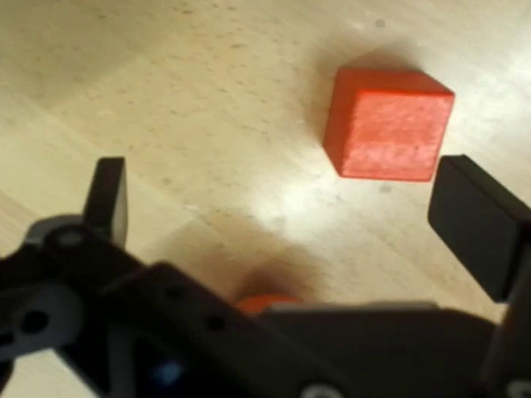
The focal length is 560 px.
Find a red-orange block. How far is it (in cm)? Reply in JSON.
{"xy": [392, 104], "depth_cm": 20.2}
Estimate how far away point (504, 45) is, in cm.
22.1
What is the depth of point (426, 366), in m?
0.082
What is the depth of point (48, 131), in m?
0.232
